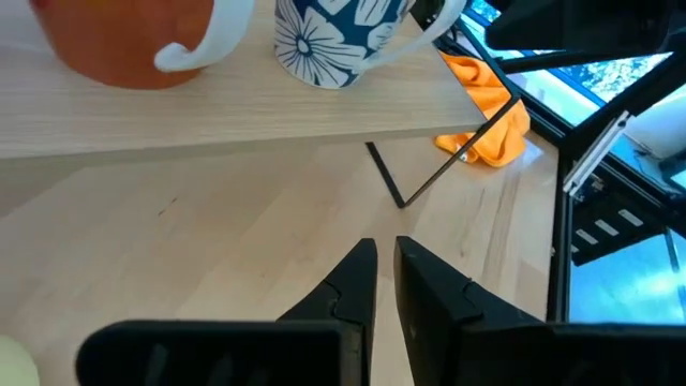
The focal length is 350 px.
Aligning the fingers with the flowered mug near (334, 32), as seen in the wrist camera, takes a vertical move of eight centimetres up.
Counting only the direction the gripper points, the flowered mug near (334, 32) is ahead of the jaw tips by eleven centimetres.
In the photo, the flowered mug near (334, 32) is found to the left of the gripper.
